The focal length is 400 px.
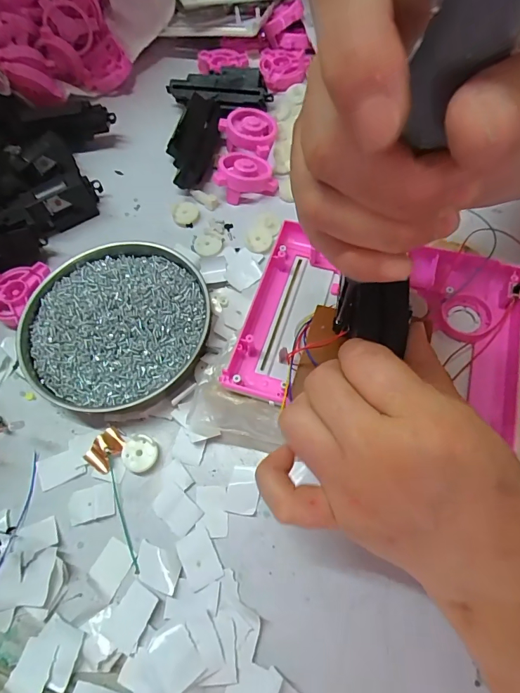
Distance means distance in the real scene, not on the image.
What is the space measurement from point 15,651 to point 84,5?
0.58 metres

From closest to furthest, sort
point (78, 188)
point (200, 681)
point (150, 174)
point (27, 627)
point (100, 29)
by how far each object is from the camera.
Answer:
point (200, 681) → point (27, 627) → point (78, 188) → point (150, 174) → point (100, 29)

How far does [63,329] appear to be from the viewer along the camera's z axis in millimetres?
290

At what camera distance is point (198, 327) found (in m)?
0.28

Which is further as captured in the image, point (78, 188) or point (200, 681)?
point (78, 188)

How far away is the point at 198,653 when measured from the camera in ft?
0.68

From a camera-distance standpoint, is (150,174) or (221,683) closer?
(221,683)

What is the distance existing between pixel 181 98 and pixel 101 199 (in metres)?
0.14

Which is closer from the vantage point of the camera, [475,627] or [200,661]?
[475,627]

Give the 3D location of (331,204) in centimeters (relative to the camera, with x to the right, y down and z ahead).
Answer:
(2.3, -4.6, 12.8)

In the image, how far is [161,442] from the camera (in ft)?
0.88

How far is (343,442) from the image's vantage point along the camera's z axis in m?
0.17

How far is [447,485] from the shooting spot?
0.15 m

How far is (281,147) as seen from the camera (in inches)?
14.71

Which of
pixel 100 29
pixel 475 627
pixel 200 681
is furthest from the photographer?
pixel 100 29

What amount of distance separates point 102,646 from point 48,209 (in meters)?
0.32

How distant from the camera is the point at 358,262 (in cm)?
14.1

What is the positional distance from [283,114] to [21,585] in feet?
1.44

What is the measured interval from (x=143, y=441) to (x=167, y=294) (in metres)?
0.10

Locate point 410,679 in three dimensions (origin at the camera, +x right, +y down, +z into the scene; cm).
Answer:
(7.5, 16.6, 19.8)

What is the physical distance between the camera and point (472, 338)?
9.73 inches

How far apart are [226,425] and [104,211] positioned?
0.805 ft

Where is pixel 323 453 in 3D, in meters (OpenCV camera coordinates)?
(0.027, 0.046, 0.171)
